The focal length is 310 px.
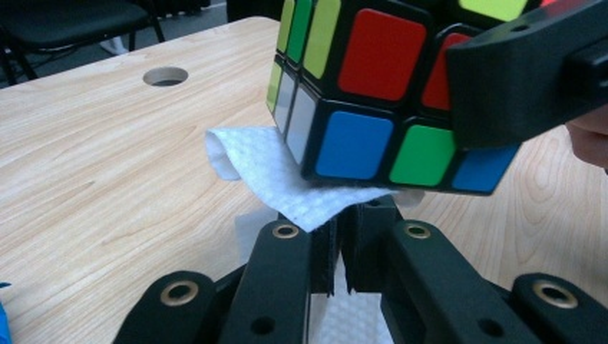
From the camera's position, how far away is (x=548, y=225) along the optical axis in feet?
0.796

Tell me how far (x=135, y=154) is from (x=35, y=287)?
11.9cm

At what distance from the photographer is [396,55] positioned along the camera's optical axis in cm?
4.9

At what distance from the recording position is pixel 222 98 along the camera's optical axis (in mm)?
338

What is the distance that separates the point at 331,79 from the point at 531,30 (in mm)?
30

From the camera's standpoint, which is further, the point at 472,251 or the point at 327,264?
the point at 472,251

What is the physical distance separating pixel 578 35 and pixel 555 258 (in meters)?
0.237

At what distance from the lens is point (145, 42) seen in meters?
1.649

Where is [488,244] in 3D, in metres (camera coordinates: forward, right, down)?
(0.224, 0.134, 0.052)

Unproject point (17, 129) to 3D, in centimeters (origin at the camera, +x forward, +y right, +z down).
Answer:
(27.2, -25.2, -3.8)

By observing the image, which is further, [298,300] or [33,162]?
[33,162]

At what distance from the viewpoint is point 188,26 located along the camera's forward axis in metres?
1.952

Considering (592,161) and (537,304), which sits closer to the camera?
(537,304)

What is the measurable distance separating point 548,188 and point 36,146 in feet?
1.456

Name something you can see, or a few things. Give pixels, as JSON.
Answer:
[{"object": "white tissue", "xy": [287, 184]}]

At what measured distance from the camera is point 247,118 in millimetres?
314

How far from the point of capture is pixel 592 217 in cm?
25.4

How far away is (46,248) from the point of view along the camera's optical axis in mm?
193
